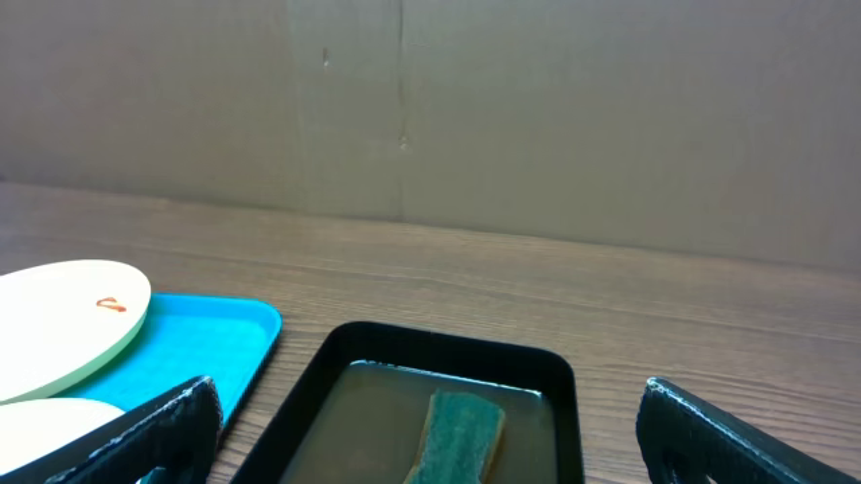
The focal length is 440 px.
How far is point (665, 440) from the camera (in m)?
0.08
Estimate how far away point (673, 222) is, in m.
0.57
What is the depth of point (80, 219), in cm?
63.2
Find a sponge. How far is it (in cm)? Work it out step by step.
Location: (459, 429)
Edge pixels: (424, 434), (493, 455)
Span in the image = sqrt((493 - 424)^2 + (455 - 434)^2) = 72 px
Physical span: about 4.6 cm
Depth = focal length * physical span / span in the image = 440 * 4.6 / 72 = 28.1 cm
